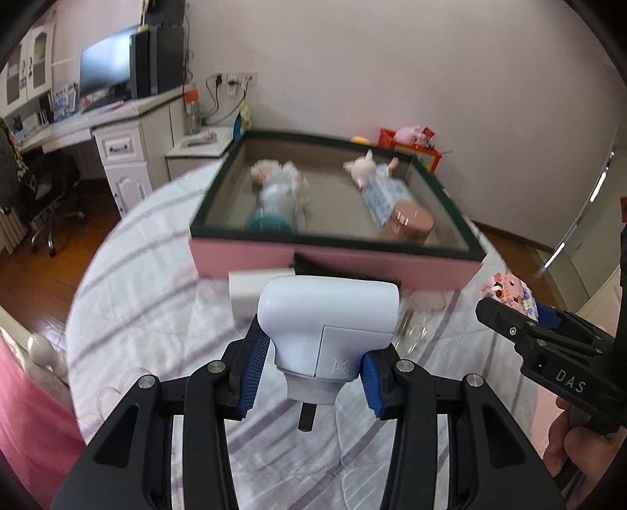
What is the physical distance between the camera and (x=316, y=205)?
293 millimetres

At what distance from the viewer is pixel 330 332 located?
8.4 cm

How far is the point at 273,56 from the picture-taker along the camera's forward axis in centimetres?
91.5

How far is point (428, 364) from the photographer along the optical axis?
174 millimetres

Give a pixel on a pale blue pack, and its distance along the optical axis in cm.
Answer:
(381, 196), 27.5 cm

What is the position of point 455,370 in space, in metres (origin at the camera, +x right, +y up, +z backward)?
(0.133, -0.101, -0.170)

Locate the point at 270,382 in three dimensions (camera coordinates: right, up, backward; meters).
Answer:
(-0.026, -0.087, -0.152)

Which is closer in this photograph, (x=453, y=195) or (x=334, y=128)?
(x=334, y=128)

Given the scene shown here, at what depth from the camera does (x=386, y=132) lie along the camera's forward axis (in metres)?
1.185

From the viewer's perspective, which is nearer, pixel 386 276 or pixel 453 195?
pixel 386 276

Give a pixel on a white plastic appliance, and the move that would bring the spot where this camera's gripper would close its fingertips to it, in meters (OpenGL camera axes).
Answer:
[328,310], offset (0.008, 0.016, 0.046)

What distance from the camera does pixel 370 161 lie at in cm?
32.9

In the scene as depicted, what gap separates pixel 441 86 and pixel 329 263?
1.467 metres

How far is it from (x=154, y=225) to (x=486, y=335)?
0.388 meters

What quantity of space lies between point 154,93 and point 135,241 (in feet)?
3.460

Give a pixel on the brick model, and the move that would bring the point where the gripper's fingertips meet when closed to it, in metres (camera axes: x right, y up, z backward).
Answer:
(509,292), offset (0.148, 0.010, 0.000)

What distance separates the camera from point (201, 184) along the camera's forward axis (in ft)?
0.986

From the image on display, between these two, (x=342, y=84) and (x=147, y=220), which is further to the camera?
(x=342, y=84)

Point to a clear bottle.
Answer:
(274, 208)

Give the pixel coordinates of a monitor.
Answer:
(105, 70)

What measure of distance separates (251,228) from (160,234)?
129 mm

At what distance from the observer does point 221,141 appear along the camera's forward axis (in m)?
1.053
